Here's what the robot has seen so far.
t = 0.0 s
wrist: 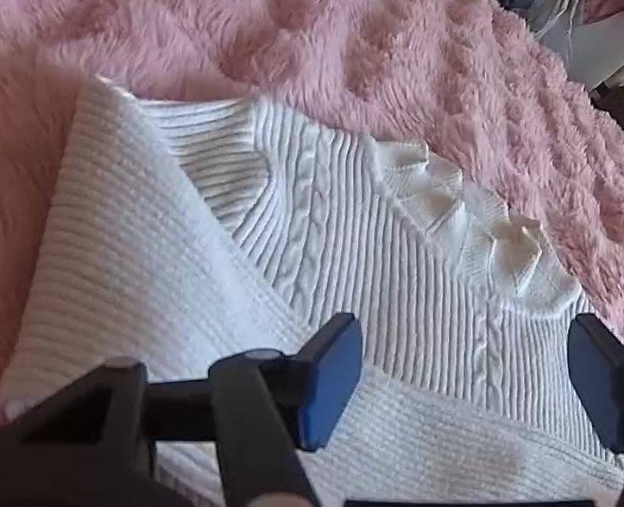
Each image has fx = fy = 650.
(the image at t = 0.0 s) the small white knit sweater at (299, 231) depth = 0.280 meters
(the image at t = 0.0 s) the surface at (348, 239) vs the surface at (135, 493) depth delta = 0.231 meters
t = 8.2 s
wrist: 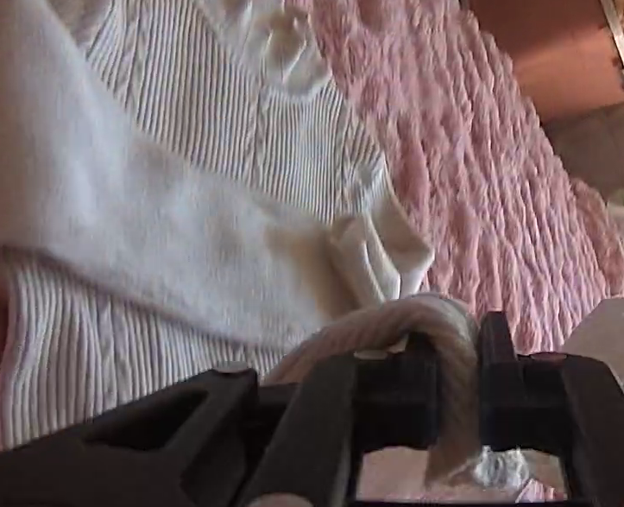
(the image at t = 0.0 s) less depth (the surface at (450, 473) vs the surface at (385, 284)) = The surface at (450, 473)
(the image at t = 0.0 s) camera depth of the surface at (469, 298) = 0.326 meters
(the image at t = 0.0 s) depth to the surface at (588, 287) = 0.435 meters
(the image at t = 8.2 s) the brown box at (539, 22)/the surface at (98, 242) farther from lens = The brown box at (539, 22)
